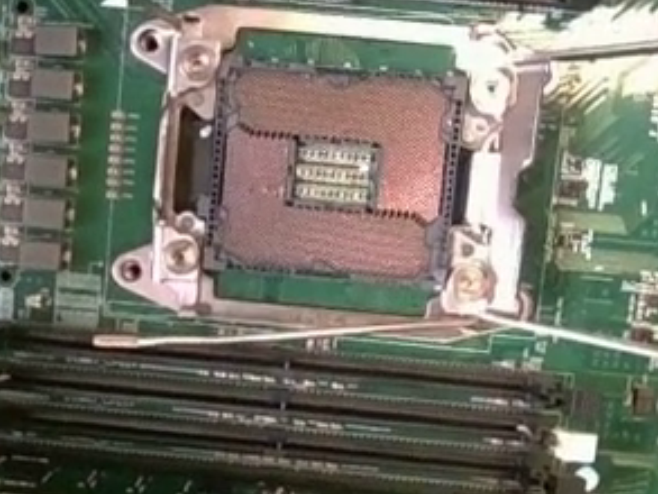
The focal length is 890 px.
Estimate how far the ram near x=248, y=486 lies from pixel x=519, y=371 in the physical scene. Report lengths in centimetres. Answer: 7.2 cm
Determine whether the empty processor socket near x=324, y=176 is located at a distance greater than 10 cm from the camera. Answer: yep
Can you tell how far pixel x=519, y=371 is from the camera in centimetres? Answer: 22.1 cm
